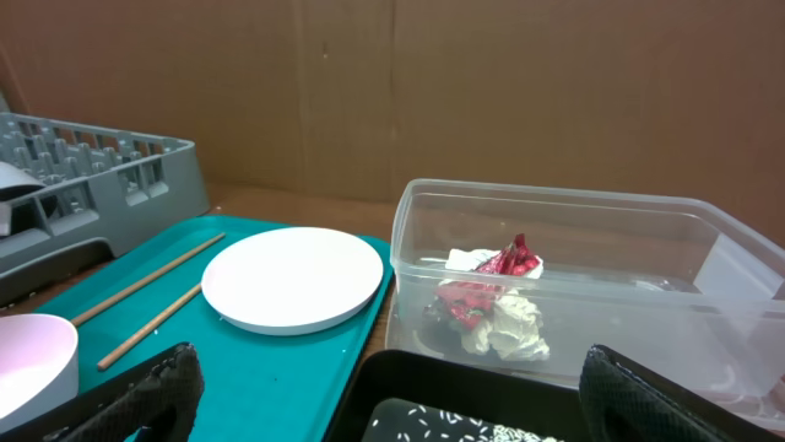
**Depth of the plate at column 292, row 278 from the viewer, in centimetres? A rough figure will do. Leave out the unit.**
43

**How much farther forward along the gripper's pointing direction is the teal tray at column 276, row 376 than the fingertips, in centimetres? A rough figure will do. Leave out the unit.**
17

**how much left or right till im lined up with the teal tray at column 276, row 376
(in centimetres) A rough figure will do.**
left 9

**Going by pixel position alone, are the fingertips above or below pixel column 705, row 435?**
above

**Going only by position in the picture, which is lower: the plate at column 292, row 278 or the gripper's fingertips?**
the gripper's fingertips

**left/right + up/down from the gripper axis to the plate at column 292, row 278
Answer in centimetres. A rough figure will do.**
left 11, down 17

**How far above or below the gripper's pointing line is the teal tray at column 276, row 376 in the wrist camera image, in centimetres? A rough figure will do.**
down 18

